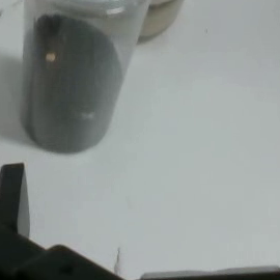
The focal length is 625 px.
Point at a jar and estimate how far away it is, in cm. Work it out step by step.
Position in the image: (85, 24)
Endpoints: (24, 1), (146, 14)
Size in the image = sqrt((146 - 24)^2 + (14 - 1)^2) = 123 px
Actual size ≈ 6.2 cm
Depth = focal length * actual size / size in the image = 625 * 6.2 / 123 = 31.5 cm
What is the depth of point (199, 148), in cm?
44.0
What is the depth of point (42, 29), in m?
0.32
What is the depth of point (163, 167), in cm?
43.1
